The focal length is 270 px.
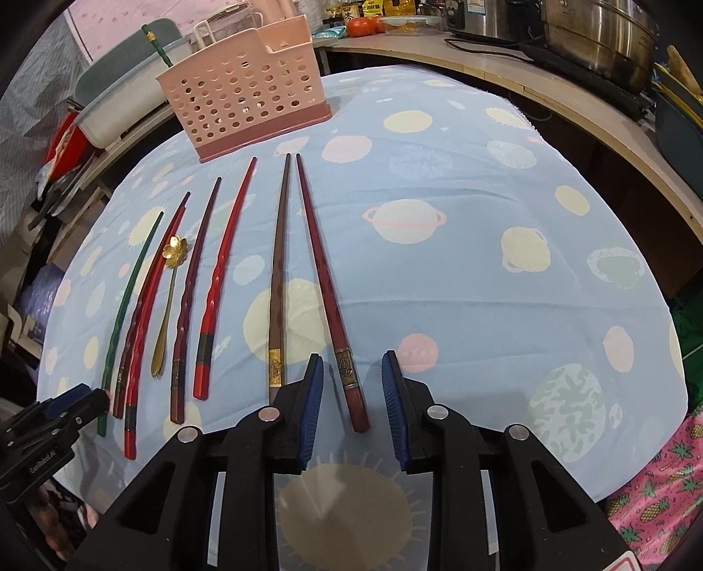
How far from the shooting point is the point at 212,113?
24.2cm

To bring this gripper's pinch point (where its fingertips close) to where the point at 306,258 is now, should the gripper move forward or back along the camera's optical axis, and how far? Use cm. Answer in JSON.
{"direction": "forward", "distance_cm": 4.0}

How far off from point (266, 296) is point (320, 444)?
3.58 inches

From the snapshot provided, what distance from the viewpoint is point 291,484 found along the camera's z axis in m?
0.104

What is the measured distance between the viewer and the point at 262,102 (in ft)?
0.815

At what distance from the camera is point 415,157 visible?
20.7cm

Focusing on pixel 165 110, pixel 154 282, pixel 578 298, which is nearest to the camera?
pixel 578 298

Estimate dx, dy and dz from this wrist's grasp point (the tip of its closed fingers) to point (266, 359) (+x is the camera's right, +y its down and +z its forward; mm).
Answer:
(-48, -2, 9)

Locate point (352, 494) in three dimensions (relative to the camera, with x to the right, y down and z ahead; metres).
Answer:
(-0.001, 0.089, 0.098)

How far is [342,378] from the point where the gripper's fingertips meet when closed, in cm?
0.8

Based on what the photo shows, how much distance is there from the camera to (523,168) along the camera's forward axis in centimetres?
18.5

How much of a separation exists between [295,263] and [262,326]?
4.5 cm

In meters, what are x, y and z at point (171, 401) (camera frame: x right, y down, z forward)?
(-0.111, 0.064, 0.130)

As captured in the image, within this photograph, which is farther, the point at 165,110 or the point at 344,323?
the point at 165,110

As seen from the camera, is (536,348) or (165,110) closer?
(536,348)

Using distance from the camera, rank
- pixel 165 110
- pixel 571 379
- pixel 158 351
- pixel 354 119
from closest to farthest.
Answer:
pixel 571 379
pixel 158 351
pixel 354 119
pixel 165 110

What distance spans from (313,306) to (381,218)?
0.246 feet

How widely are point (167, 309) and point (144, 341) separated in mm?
33

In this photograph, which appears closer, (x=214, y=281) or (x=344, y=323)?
(x=344, y=323)

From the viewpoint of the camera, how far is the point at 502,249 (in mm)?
148

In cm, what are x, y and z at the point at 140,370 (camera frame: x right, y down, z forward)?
(-15.6, 5.5, 14.9)

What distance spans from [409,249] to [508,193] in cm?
9.8

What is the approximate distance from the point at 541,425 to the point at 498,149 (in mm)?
230

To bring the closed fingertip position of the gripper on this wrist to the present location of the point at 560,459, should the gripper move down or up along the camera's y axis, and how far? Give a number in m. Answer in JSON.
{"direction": "down", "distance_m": 0.041}

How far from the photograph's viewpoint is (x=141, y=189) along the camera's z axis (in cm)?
31.8

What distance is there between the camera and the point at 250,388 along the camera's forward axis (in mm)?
131

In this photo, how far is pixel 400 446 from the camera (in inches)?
2.86
